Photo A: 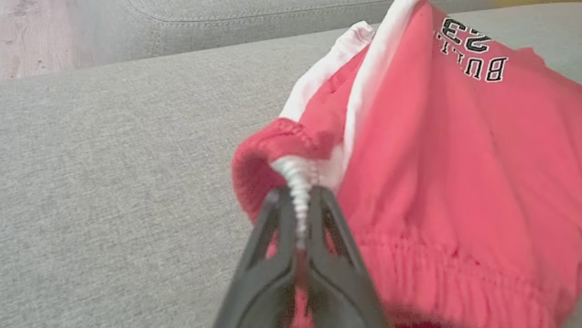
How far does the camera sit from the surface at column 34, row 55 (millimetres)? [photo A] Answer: Approximately 1050 millimetres.
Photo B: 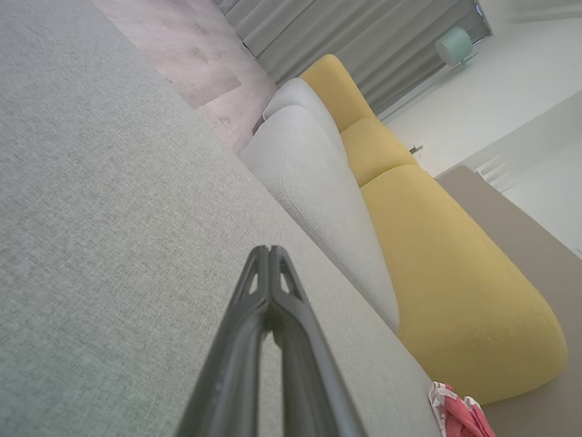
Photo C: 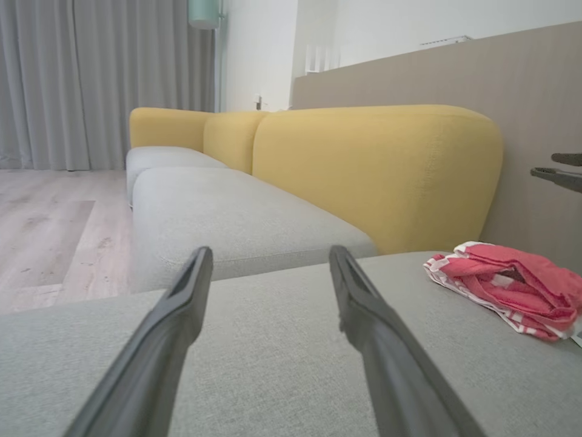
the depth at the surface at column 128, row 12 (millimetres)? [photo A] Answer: Maybe 513 millimetres.
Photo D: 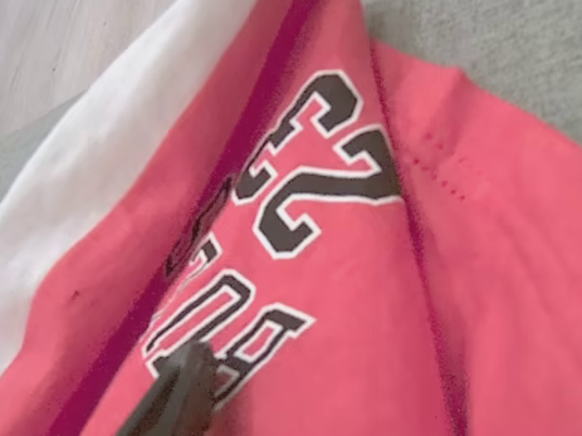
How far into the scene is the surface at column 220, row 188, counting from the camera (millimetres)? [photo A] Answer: Roughly 212 millimetres.
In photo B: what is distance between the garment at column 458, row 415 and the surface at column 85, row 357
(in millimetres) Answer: Around 529 millimetres.
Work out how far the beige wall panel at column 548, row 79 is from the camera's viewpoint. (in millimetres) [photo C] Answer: Maybe 749 millimetres.
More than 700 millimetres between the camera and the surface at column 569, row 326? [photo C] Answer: no
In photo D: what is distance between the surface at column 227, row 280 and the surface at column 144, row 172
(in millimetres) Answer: About 30 millimetres.
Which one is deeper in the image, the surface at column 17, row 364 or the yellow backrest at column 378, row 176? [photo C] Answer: The yellow backrest at column 378, row 176 is deeper.
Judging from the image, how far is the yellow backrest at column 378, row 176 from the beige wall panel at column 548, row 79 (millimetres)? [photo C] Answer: Somewhere around 460 millimetres.
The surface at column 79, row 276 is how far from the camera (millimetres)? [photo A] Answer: Depth: 171 millimetres.
